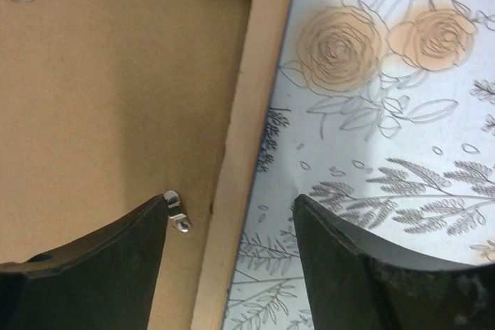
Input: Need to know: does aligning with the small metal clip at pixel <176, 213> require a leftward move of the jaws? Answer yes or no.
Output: Yes
